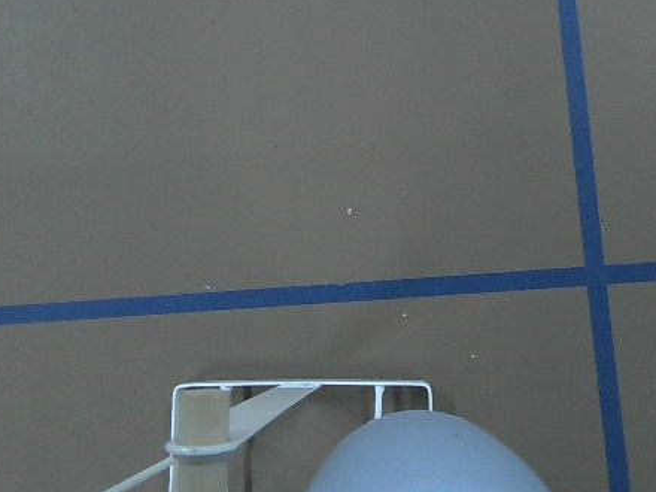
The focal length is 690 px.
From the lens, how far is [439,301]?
361 millimetres

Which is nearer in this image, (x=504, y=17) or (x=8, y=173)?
(x=504, y=17)

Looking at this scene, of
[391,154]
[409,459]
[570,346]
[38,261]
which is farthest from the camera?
[38,261]

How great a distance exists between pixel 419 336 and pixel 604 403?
0.099 m

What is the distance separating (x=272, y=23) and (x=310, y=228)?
0.119 metres

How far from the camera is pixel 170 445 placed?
197mm

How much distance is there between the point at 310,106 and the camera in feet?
1.252

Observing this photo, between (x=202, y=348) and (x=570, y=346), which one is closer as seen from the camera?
(x=570, y=346)

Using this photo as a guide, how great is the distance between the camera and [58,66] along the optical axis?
0.407 meters

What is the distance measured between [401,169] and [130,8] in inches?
7.22

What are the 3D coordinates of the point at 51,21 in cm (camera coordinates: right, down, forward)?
(-16.0, -13.0, 41.1)

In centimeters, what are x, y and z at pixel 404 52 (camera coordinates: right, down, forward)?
(4.2, -10.7, 37.6)

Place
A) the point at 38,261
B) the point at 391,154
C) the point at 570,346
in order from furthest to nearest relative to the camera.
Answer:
the point at 38,261 → the point at 391,154 → the point at 570,346

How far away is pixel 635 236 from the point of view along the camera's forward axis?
348 mm

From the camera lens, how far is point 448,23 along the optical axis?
374mm

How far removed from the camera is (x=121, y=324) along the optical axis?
0.386m

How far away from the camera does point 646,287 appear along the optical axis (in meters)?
0.345

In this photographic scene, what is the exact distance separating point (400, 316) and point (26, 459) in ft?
0.701

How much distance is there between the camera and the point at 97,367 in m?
0.385

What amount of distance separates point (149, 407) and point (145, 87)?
0.579 feet

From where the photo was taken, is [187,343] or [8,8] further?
[8,8]

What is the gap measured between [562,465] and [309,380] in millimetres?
135

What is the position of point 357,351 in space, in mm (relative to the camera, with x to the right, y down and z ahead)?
(15, 55, 365)
